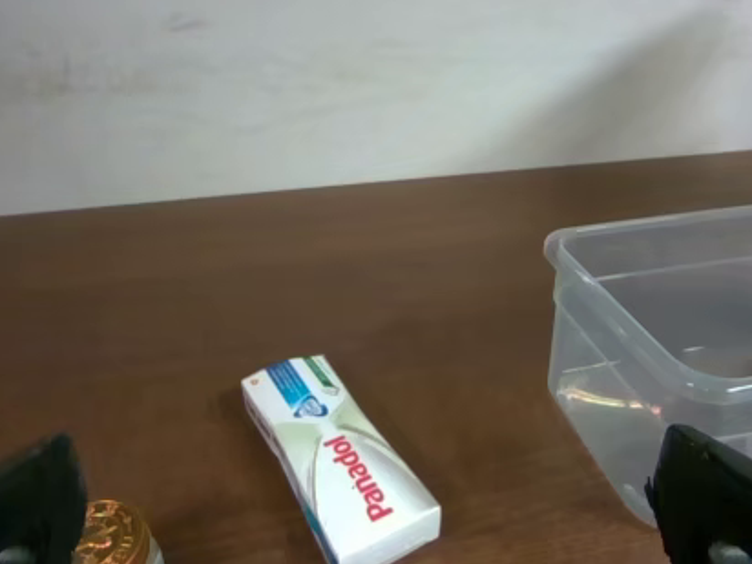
In the gripper frame, the vertical correction needed to align with the gold-capped jar at (119, 553) is 12 cm down.
In the photo, the gold-capped jar at (119, 553) is found to the left of the gripper.
Compared with the jaws, the container at (703, 294) is off to the right.
The gap between the jaw tips and the white box at (369, 506) is about 18 cm.
